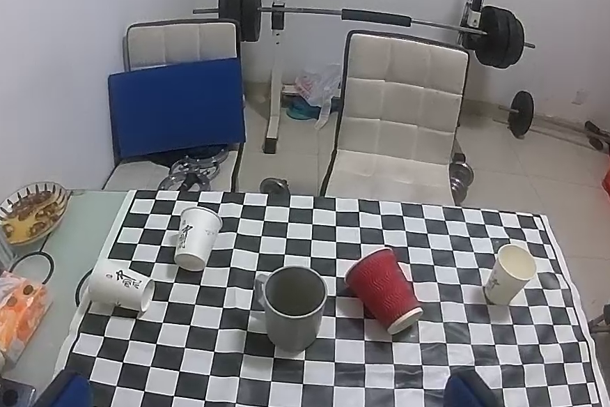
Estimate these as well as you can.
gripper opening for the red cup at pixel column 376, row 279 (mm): 75
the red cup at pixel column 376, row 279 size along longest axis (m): 0.121
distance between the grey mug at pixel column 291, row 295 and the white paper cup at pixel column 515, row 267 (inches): 14.2
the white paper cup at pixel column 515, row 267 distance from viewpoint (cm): 59.6
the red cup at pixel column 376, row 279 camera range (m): 0.603
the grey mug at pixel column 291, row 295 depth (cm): 59.8
